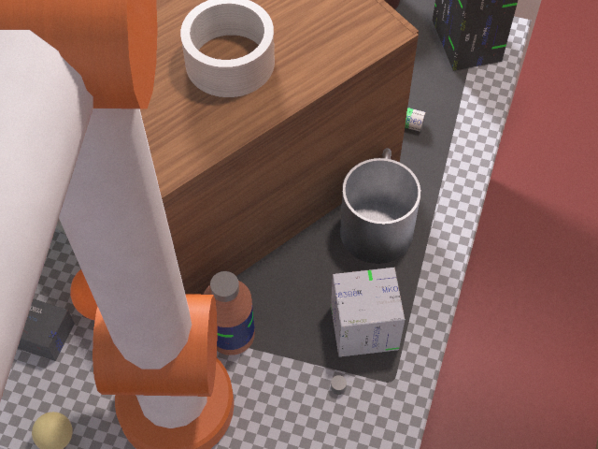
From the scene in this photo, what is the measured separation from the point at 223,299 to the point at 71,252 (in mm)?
264

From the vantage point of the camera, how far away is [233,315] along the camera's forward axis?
106.2cm

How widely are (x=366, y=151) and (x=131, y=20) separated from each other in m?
0.695

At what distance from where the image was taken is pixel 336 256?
1.206 m

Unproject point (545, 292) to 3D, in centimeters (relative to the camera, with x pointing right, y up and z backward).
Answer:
(49.8, -13.7, -200.0)

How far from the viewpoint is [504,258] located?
6.695ft

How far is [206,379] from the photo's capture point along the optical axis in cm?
92.1

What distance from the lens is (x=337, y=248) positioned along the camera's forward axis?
1.212 m

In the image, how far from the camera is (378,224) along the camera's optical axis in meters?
1.122

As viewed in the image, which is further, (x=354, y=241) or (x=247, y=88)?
(x=354, y=241)

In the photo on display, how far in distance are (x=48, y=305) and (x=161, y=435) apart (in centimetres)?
20.7

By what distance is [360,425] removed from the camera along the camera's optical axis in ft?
3.598

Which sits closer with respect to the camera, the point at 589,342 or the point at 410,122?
the point at 410,122

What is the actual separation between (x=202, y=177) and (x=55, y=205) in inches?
18.92

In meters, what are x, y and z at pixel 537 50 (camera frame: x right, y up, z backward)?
(0.562, 0.408, -2.328)

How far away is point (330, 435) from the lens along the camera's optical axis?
3.579 ft

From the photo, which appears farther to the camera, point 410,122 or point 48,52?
point 410,122

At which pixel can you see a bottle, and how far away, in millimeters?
(232, 313), 1061 millimeters
